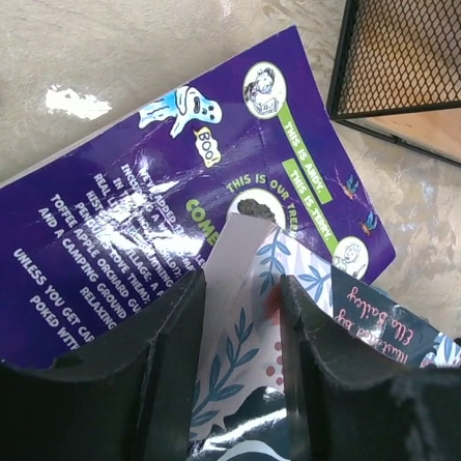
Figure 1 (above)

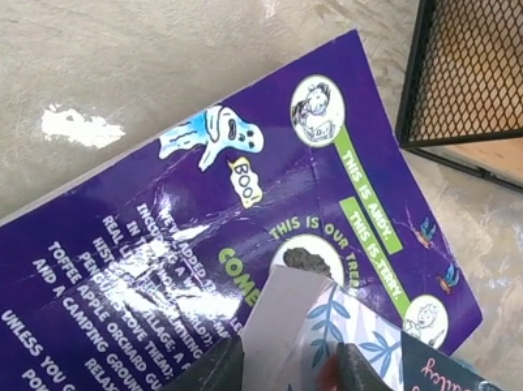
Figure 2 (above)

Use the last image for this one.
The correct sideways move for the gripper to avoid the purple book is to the right.
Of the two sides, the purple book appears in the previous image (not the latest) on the left.
